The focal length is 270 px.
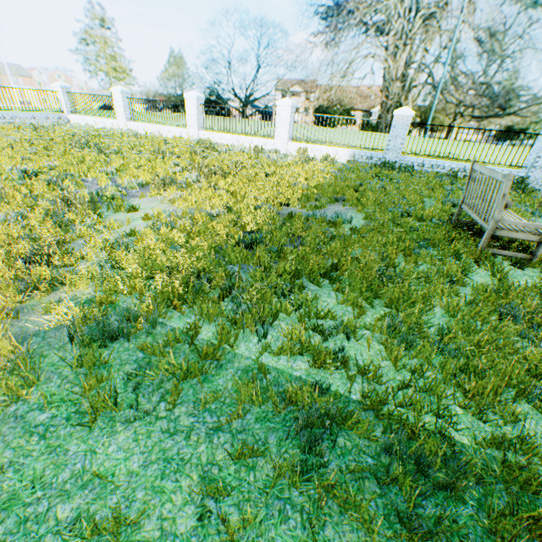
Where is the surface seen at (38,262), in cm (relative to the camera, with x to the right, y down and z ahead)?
(-290, -10, 338)

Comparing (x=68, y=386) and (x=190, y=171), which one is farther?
(x=190, y=171)

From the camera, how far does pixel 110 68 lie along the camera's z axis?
1861 inches

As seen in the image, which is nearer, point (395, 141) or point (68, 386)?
point (68, 386)

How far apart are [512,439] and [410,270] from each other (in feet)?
7.54

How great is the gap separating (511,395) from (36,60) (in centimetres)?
6595

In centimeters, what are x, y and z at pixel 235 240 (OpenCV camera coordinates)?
(-56, -49, 433)

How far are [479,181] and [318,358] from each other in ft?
16.6

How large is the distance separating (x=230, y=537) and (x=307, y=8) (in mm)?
67576

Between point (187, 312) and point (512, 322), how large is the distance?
366cm

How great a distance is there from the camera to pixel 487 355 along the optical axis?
272 cm

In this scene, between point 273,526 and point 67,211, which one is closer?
point 273,526

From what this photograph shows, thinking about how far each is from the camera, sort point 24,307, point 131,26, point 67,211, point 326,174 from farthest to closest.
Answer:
point 131,26 > point 326,174 > point 67,211 > point 24,307

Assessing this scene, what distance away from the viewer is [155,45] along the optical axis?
158 feet

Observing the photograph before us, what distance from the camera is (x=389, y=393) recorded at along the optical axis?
2121mm

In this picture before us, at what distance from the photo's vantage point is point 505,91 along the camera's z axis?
48875 millimetres

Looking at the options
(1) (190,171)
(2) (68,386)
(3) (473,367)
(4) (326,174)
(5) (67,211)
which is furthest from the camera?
(4) (326,174)

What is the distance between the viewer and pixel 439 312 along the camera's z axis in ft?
10.9

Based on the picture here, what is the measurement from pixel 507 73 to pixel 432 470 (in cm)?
7115

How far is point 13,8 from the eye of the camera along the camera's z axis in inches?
1535

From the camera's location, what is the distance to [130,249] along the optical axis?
4.12 metres

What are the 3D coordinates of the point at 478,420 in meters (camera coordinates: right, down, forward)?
(1.64, 1.18, 2.14)

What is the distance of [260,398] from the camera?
2090 mm
